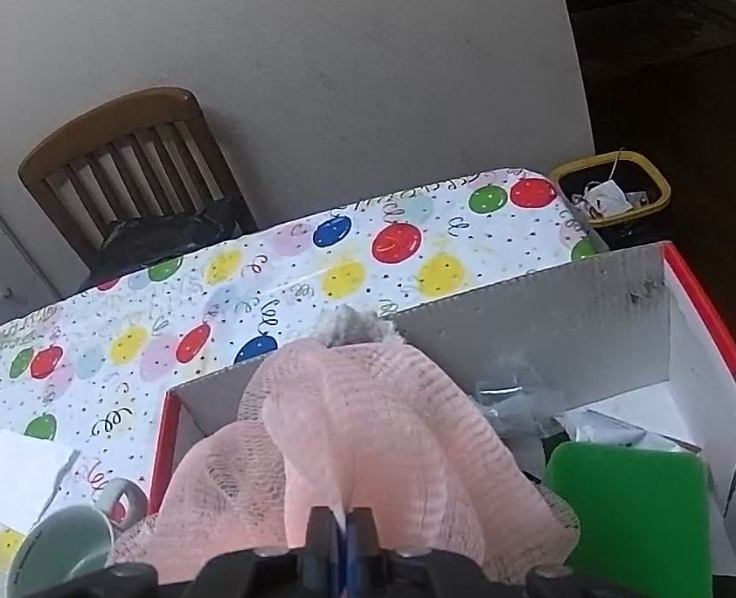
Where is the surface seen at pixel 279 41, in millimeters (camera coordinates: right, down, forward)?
(-157, -474, 1123)

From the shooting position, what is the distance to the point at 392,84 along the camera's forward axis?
1.20 m

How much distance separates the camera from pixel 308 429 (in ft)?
0.51

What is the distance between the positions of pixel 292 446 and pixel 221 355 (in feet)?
1.19

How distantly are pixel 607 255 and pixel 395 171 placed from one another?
1043 millimetres

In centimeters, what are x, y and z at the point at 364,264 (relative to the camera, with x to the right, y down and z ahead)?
(-0.2, -2.8, 52.4)

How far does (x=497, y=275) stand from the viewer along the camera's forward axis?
467 mm

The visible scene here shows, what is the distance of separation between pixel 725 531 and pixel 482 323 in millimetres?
163

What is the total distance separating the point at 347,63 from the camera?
3.807 feet

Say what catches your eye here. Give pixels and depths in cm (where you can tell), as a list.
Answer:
- green sponge [627,518]: 22.0 cm
- pink mesh pouf [355,447]

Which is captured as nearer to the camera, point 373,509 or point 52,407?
point 373,509

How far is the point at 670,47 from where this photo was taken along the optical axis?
83.69 inches

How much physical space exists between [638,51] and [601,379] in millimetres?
2242

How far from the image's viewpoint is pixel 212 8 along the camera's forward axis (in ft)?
3.50

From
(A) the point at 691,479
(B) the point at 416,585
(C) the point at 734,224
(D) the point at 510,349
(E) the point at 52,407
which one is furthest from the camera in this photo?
(C) the point at 734,224

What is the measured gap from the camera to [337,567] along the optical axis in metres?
0.11

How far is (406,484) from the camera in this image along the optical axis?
15.0cm

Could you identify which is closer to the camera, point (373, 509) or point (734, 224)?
point (373, 509)
